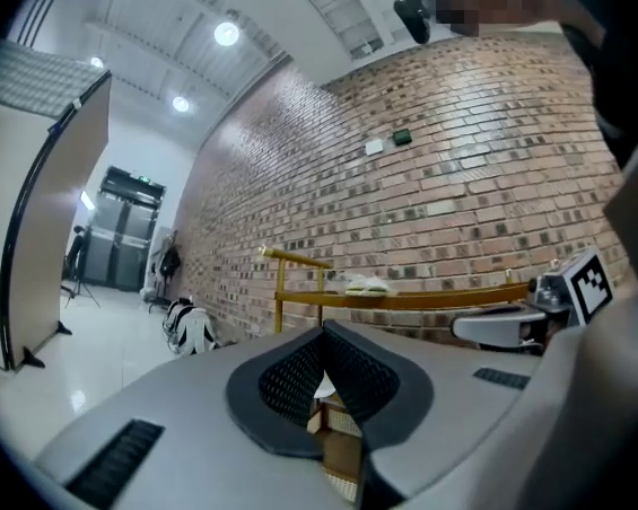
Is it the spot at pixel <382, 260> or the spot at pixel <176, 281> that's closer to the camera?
Closer: the spot at pixel <382, 260>
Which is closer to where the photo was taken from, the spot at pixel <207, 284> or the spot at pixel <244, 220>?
I'd say the spot at pixel <244, 220>.
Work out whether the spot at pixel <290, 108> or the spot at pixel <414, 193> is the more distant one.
I think the spot at pixel <290, 108>.
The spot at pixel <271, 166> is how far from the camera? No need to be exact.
I'd say 4 feet.
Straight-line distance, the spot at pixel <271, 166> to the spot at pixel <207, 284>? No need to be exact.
The distance is about 5 feet.
